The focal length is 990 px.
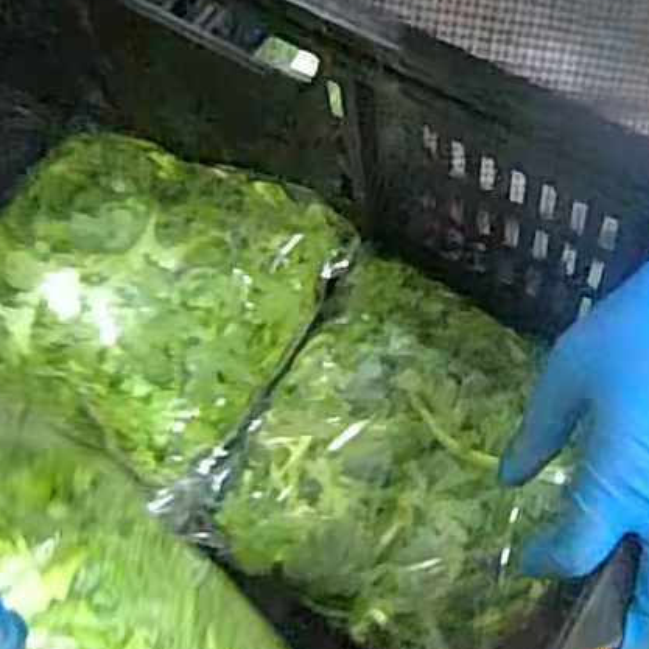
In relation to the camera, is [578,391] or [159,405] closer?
[578,391]

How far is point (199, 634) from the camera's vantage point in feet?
1.05

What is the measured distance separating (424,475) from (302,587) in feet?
0.25

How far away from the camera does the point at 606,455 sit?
29.8 cm

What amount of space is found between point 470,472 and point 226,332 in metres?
0.14

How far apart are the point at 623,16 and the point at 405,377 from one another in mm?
216

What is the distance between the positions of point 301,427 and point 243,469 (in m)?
0.04

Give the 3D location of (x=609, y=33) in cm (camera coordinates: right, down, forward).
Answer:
(14.9, -15.1, 51.4)

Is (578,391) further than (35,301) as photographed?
No

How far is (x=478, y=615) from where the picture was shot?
1.464 feet

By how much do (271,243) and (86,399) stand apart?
4.92 inches

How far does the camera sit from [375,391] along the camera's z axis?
0.49 metres

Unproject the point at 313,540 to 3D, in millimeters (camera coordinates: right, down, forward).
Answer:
(-5, 101, 460)

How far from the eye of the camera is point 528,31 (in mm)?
533

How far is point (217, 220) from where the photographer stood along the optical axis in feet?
1.80

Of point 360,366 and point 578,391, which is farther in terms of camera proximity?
point 360,366

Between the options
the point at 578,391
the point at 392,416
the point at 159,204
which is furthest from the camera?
the point at 159,204

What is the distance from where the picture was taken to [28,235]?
53.8 cm

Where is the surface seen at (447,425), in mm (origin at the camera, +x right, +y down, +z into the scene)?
(61, 50, 482)

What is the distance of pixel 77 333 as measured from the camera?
0.50m

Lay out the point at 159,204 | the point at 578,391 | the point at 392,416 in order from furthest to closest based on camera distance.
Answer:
1. the point at 159,204
2. the point at 392,416
3. the point at 578,391

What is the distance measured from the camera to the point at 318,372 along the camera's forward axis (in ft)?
1.69

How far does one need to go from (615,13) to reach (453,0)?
0.09m
